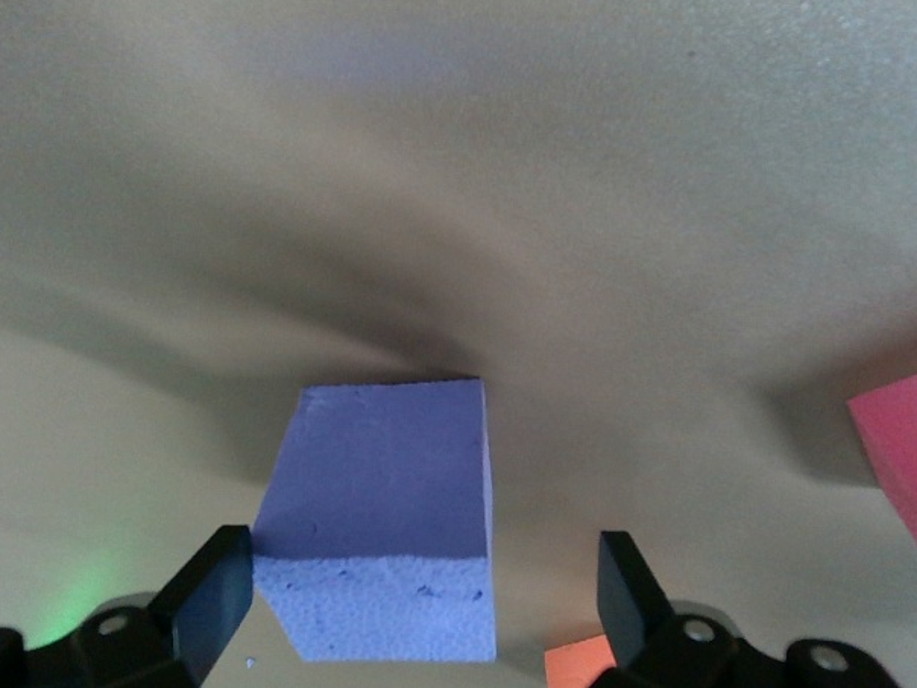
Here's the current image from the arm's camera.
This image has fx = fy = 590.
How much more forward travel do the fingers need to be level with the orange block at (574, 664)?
13.0 centimetres
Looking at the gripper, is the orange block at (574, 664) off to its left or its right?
right
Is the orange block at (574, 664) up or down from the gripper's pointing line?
down
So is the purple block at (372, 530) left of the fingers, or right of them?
left
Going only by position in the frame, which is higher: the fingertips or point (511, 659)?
the fingertips
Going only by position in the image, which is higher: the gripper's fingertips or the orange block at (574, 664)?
the gripper's fingertips
